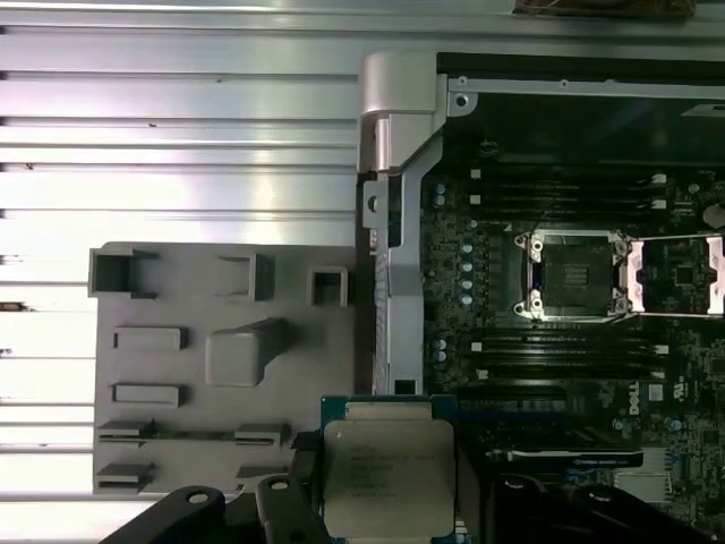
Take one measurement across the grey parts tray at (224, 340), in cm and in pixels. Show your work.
Real size ≈ 21.4 cm
Opposite edges: (96, 367), (354, 367)
Size in the image = 354 - 96 = 258 px
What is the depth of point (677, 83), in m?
0.219
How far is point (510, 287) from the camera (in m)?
0.364
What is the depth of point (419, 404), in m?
0.152
